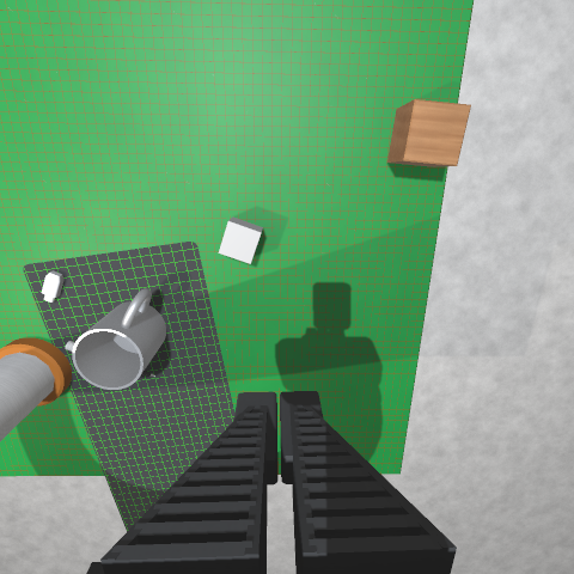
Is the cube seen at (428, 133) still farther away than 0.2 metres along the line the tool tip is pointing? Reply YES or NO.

YES.

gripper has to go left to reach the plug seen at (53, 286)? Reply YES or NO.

YES.

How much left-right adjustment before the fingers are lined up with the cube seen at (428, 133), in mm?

Right by 142 millimetres.

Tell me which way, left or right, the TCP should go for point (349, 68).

Right.

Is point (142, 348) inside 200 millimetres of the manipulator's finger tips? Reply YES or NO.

NO.

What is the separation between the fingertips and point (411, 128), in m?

0.306 metres.

